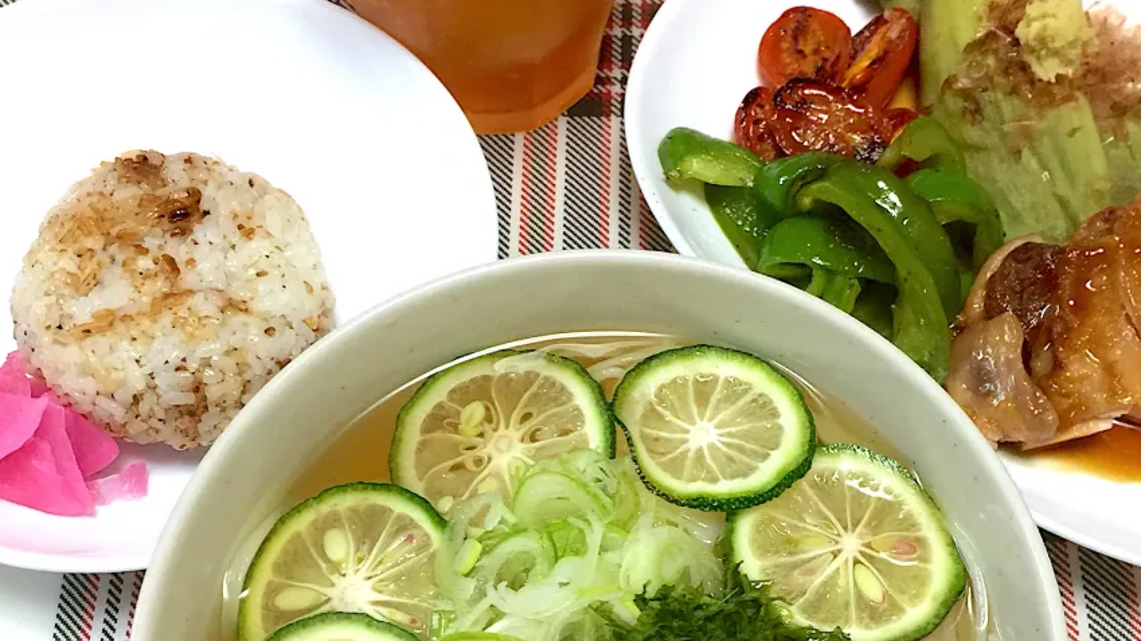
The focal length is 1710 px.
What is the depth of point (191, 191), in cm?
38.6
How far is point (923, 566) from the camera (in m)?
0.32
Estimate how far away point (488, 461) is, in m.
0.34
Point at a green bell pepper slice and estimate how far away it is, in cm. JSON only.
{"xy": [905, 253], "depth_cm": 39.5}
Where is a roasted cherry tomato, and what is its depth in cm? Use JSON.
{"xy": [828, 121], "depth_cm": 42.2}
